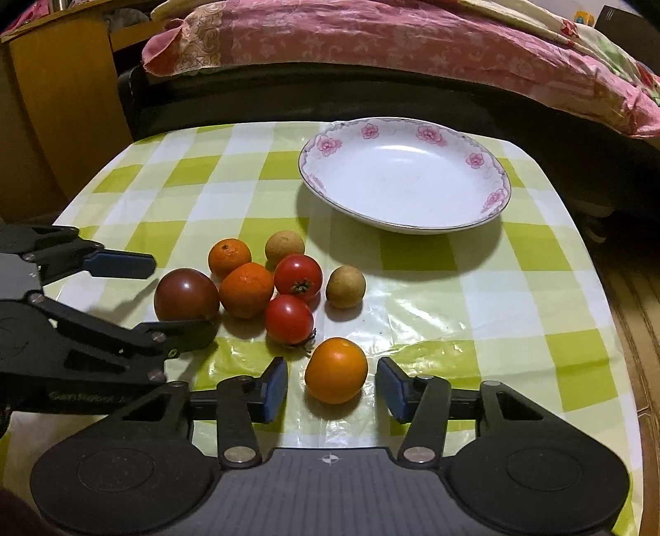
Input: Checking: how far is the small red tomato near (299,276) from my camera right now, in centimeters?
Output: 17.5 cm or so.
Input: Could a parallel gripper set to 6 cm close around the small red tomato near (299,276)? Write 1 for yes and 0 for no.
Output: 1
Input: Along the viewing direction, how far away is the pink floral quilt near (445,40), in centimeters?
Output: 26.2 cm, roughly.
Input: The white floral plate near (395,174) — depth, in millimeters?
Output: Estimated at 262 mm.
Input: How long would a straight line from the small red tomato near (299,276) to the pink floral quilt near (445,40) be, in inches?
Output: About 13.9 in.
